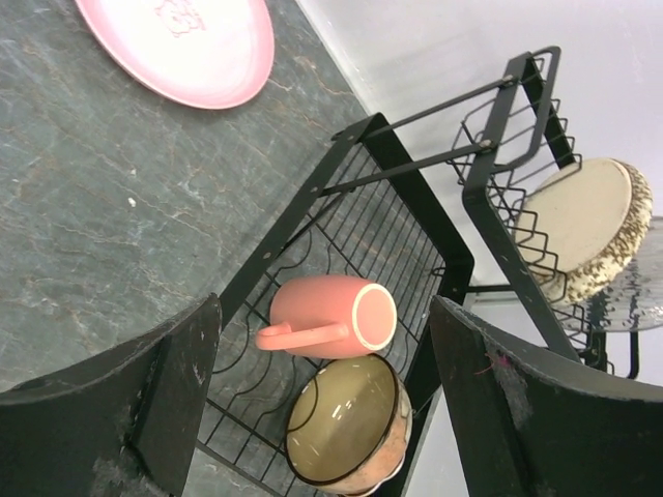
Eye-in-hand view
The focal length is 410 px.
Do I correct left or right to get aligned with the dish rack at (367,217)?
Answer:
For the dish rack at (367,217), it's right.
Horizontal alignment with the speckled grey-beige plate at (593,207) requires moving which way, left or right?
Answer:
My answer: right.
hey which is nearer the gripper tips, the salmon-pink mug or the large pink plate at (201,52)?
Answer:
The salmon-pink mug is the closer one.
